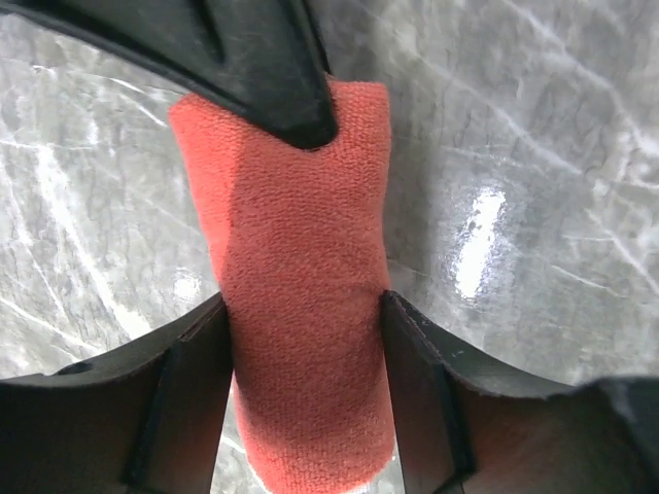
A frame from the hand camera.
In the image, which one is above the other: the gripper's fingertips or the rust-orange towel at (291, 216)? The rust-orange towel at (291, 216)
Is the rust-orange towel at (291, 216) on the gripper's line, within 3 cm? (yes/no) No
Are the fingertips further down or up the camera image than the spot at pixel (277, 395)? Up
